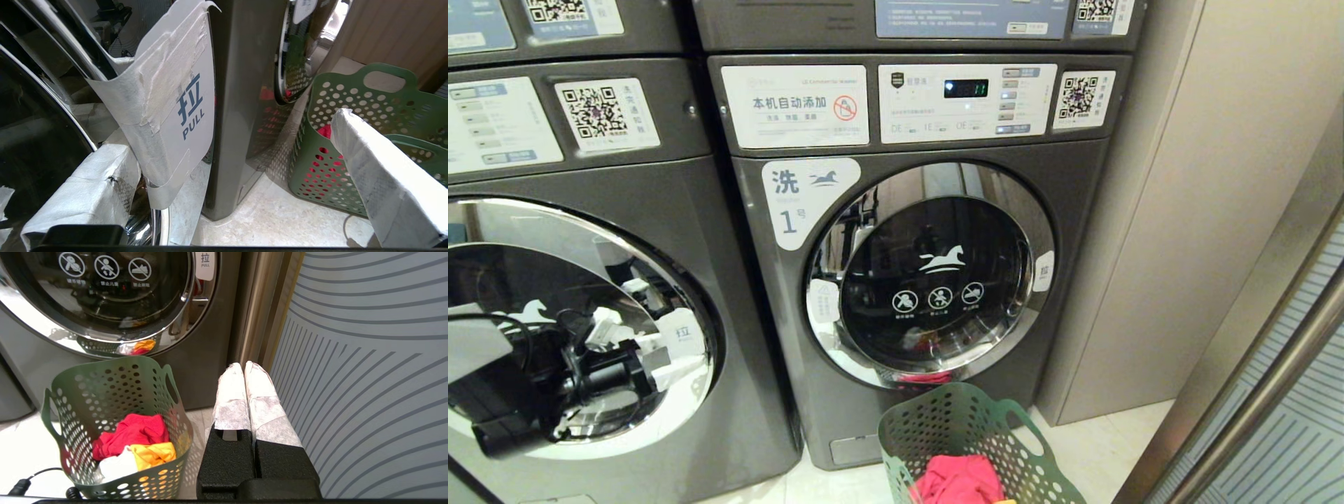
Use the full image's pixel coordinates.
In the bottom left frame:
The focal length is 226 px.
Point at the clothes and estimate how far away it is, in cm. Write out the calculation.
Location: (134, 448)
Edge pixels: (135, 458), (173, 446)
Span in pixels = sqrt((173 - 135)^2 + (458 - 446)^2) = 40 px
Real span ≈ 11.5 cm
Depth = focal length * real span / span in pixels = 226 * 11.5 / 40 = 65.0 cm
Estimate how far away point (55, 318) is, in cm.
57.6
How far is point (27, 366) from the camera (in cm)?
65.8
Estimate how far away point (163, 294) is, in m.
0.613
